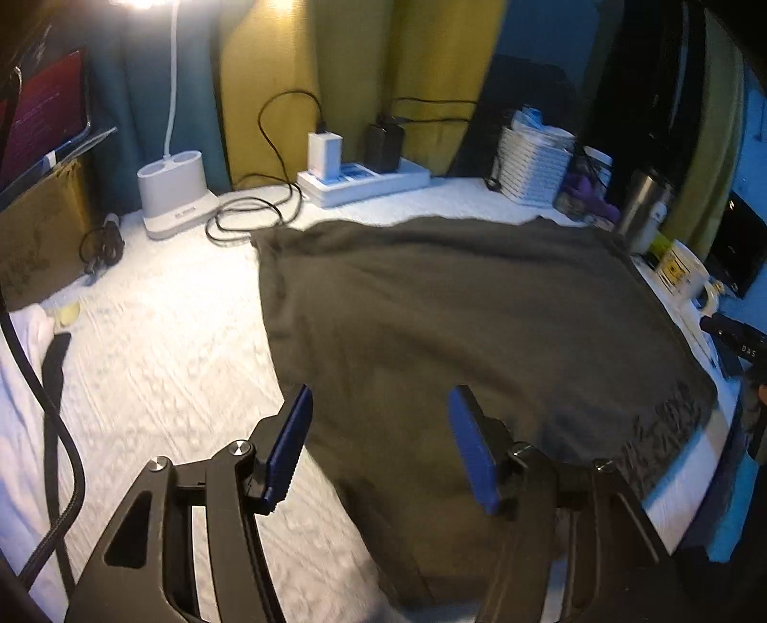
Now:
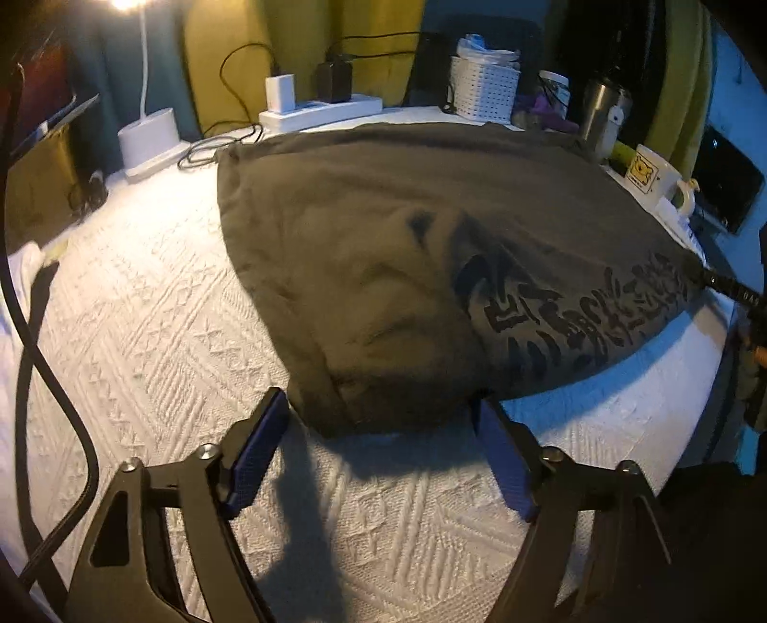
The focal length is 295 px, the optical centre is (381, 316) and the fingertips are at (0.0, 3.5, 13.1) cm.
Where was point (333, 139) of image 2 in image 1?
[383, 238]
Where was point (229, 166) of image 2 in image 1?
[272, 264]
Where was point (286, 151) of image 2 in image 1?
[333, 248]
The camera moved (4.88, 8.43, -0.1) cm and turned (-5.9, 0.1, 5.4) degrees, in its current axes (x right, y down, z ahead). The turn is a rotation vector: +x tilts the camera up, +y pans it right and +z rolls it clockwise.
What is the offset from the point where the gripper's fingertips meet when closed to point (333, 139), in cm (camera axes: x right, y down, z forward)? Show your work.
In image 1: (383, 238)
Lens distortion: too large to triangulate
Depth ≈ 26.3 cm
Right of the camera ≈ -5.0 cm
Down from the camera ≈ -18.3 cm
Offset = (right, down, depth) - fingertips = (-5.0, -18.3, 26.3) - (0.0, 3.5, 13.1) = (-5.0, -21.8, 13.2) cm
Between the fingers? no
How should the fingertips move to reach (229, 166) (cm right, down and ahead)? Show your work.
In image 1: (272, 264)
Lens distortion: too large to triangulate
Depth ≈ 23.0 cm
Right of the camera ≈ -14.7 cm
Down from the camera ≈ -14.5 cm
Offset = (right, down, depth) - fingertips = (-14.7, -14.5, 23.0) - (0.0, 3.5, 13.1) = (-14.7, -18.0, 9.9) cm
Between the fingers? no
